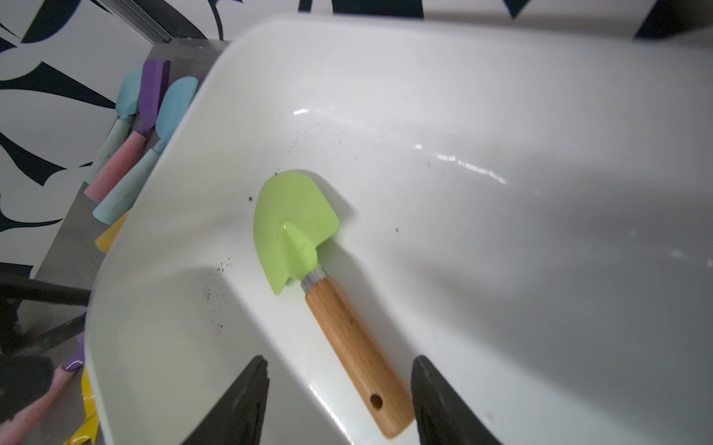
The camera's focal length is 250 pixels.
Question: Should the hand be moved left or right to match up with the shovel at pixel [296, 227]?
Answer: left

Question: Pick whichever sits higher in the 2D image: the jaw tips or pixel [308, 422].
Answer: the jaw tips

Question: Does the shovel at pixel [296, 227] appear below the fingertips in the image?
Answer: no

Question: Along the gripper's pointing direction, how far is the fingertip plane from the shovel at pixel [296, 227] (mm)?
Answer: 88

